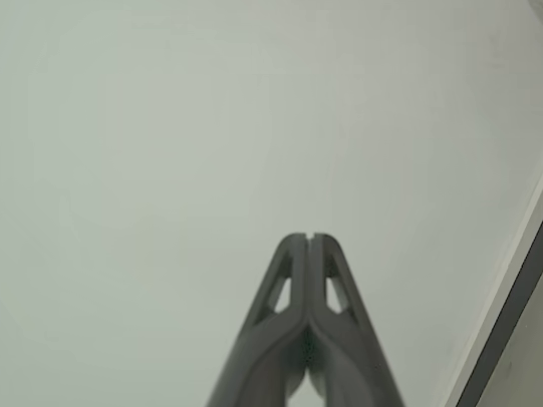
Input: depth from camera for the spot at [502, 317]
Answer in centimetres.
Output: 77.5
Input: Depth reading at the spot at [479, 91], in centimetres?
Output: 62.5
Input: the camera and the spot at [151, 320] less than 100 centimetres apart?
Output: yes
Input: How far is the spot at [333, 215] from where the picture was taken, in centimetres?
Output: 70.3
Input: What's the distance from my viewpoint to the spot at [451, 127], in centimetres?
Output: 64.6
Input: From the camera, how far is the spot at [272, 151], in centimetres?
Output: 66.4
